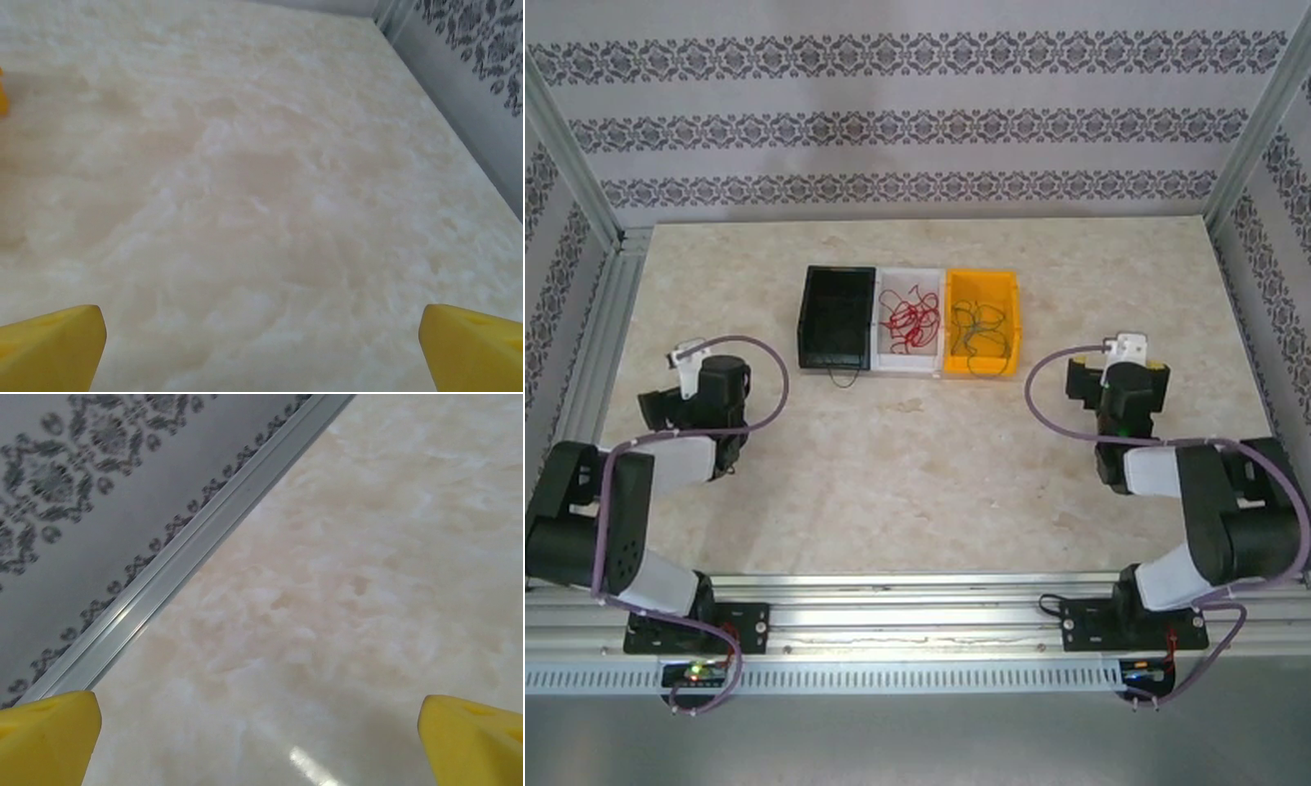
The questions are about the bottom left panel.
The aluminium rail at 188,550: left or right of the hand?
Should be left.

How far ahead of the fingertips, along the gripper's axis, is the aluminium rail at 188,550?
Estimated 20.6 centimetres.

